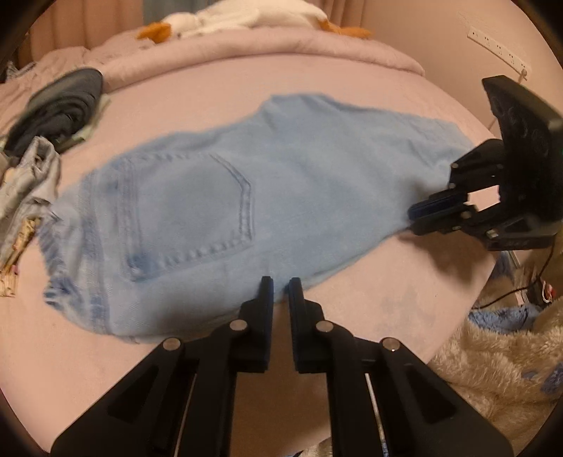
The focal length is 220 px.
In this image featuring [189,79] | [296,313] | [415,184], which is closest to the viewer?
[296,313]

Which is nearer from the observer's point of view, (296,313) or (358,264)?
(296,313)

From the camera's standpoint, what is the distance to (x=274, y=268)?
13.2cm

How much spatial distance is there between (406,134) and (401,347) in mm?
303

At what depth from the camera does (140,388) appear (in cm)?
4.2

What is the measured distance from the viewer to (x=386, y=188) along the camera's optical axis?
0.611 feet

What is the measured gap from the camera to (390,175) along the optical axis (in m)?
0.198

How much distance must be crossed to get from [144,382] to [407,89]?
705 millimetres

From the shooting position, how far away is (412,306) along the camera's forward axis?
0.132 m

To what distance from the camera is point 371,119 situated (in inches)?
10.20

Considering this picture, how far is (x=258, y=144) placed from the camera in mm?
192

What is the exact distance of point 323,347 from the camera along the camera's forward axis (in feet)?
0.230

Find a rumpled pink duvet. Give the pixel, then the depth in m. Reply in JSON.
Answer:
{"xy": [281, 46], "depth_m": 0.425}

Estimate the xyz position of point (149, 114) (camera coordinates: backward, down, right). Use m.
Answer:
(-0.246, -0.174, -0.203)

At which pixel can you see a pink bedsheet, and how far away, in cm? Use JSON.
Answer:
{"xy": [387, 299], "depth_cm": 13.5}

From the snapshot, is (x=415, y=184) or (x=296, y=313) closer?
(x=296, y=313)

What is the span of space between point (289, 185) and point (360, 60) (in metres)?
0.683

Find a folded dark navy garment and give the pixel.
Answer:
(59, 105)

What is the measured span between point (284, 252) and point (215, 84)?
342 millimetres

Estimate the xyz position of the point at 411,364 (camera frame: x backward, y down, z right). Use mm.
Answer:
(-53, 46, 44)
